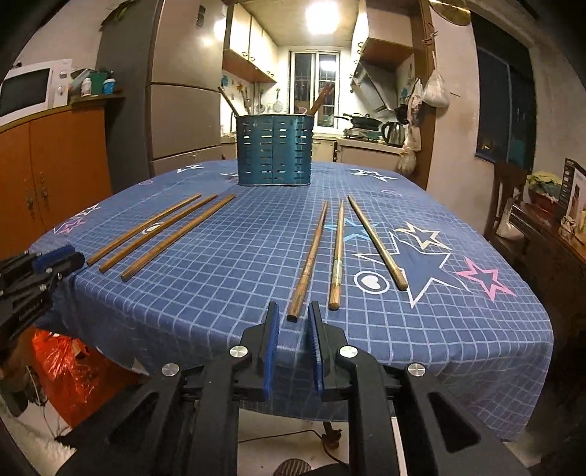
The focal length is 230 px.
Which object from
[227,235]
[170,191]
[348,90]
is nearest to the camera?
[227,235]

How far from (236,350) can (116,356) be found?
0.202 metres

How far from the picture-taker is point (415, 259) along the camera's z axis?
0.649ft

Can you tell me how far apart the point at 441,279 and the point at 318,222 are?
0.155 metres

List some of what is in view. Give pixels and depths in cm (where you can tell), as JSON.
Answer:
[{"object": "chopstick", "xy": [310, 256], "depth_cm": 19.3}, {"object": "dark sideboard", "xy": [549, 249]}, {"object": "slotted blue utensil holder", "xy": [275, 150], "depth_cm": 39.5}, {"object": "red bag", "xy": [70, 366]}]

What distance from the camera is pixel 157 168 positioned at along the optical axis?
0.807m

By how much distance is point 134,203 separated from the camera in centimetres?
35.5

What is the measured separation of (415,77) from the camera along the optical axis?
1.064 meters

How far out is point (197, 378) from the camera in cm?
6.4

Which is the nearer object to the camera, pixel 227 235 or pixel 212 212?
pixel 227 235

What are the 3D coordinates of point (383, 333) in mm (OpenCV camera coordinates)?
(55, 50, 121)

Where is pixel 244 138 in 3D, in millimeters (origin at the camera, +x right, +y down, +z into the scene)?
(-91, -212, 386)

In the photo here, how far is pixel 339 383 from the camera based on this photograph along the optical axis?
64mm

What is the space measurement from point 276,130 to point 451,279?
36.7cm

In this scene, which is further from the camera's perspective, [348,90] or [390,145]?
[348,90]

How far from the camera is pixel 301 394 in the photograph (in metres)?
0.119

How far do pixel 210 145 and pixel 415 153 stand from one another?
4.241ft

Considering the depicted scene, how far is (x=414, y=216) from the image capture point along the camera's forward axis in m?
0.308
